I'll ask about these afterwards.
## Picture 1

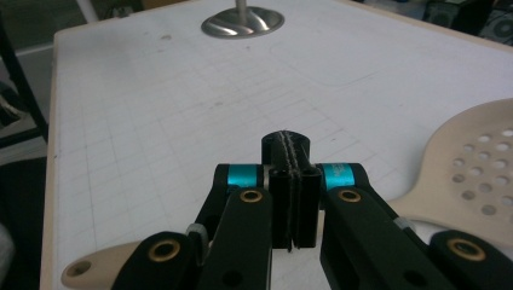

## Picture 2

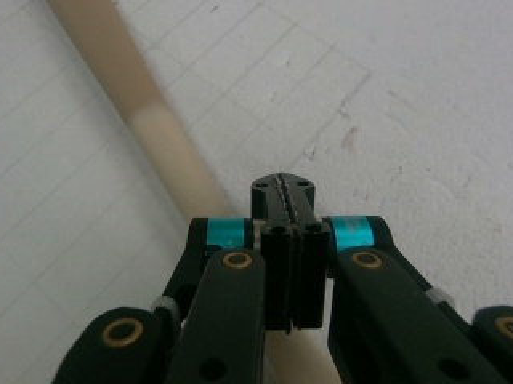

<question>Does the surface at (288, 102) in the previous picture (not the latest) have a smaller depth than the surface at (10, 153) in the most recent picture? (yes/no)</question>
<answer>No</answer>
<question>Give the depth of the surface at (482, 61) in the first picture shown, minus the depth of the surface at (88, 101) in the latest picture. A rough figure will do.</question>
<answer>17 centimetres</answer>
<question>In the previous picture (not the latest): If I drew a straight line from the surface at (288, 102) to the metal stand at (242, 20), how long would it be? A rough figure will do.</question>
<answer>25 centimetres</answer>
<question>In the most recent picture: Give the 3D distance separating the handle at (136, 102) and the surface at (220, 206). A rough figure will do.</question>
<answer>6 centimetres</answer>
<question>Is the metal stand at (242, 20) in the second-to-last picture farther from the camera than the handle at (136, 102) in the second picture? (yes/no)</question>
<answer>Yes</answer>
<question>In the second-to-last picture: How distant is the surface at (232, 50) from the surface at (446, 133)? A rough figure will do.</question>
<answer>29 centimetres</answer>
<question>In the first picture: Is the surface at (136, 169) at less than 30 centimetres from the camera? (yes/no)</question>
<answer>Yes</answer>
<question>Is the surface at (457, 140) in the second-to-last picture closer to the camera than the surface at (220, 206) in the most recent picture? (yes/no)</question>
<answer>No</answer>
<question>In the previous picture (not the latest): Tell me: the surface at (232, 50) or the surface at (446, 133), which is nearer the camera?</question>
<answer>The surface at (446, 133)</answer>
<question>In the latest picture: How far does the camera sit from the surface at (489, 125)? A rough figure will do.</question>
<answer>14 centimetres</answer>
